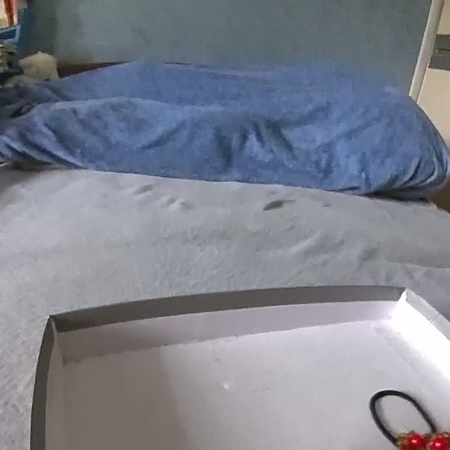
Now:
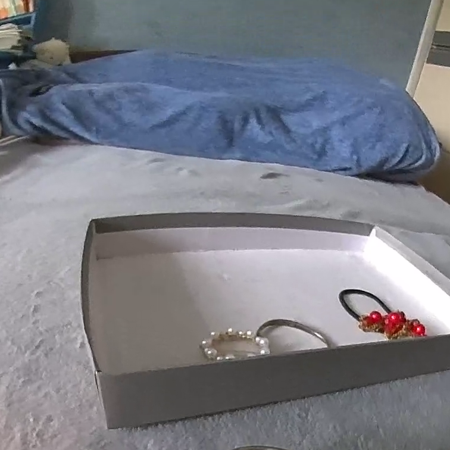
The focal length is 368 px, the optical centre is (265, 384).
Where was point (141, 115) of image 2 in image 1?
[129, 134]
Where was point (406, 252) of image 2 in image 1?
[444, 324]
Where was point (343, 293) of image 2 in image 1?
[374, 399]
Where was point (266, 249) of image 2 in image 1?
[276, 330]
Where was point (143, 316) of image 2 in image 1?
out of view
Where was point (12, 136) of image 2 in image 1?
out of view
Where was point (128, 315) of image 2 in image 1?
out of view
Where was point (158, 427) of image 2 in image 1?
out of view
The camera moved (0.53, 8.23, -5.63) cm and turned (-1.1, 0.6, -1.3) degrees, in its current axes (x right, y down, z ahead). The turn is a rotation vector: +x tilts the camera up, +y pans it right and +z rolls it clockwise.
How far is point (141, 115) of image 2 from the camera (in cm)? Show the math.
In image 1: (129, 134)
Lens distortion: too large to triangulate
Depth by eye ≈ 71.3 cm
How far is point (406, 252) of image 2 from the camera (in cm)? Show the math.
In image 1: (444, 324)
Lens distortion: too large to triangulate
Depth by eye ≈ 33.8 cm
